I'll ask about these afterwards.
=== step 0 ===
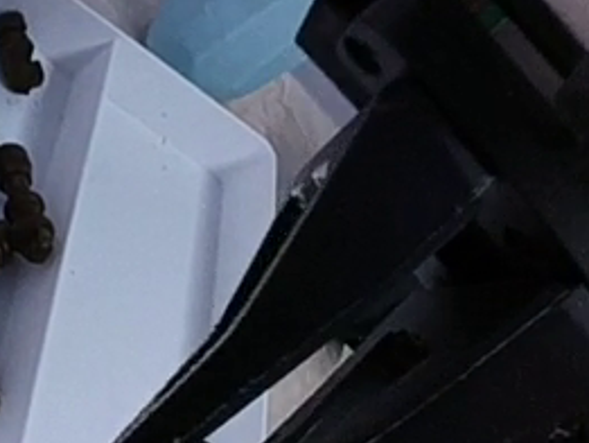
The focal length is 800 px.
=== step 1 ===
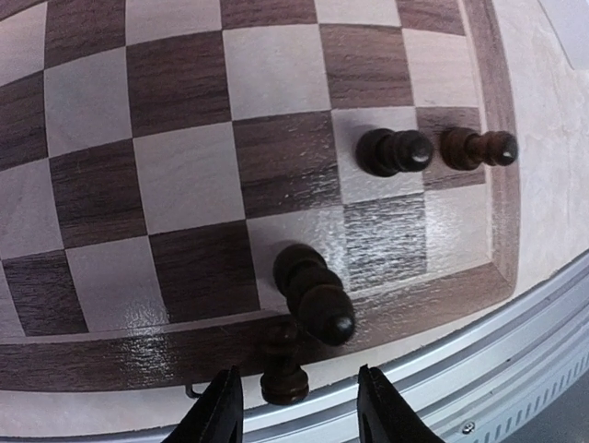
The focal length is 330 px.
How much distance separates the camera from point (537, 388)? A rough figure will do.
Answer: 175 mm, roughly.
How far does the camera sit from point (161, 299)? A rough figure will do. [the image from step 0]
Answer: It's about 349 mm away.
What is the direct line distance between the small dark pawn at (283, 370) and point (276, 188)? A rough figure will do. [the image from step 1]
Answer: Straight line: 61 mm.
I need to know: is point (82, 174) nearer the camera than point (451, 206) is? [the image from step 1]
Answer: Yes.
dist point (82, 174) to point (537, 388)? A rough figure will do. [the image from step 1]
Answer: approx 299 mm
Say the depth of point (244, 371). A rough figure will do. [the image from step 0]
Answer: The camera is 119 mm from point (244, 371).
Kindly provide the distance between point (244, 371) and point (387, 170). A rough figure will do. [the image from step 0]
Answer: Best guess: 37 mm.
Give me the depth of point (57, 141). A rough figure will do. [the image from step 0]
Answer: Roughly 329 mm.
